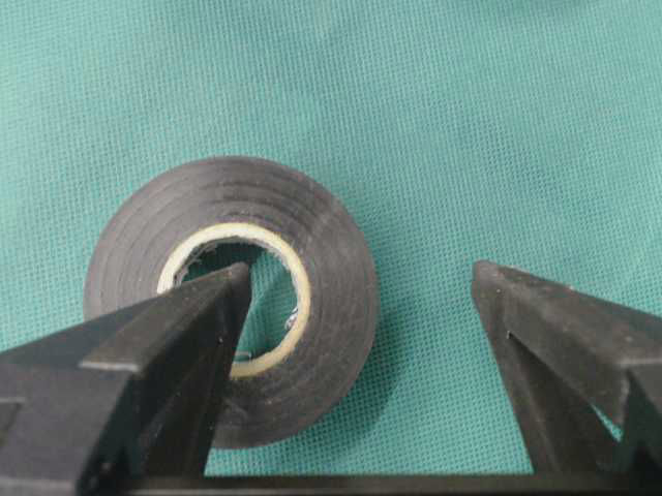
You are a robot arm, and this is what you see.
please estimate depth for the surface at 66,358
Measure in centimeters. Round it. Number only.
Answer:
9
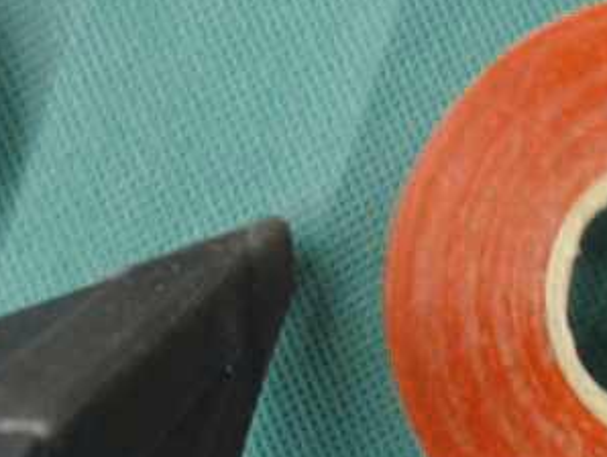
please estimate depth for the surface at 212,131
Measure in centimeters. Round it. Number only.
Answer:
17
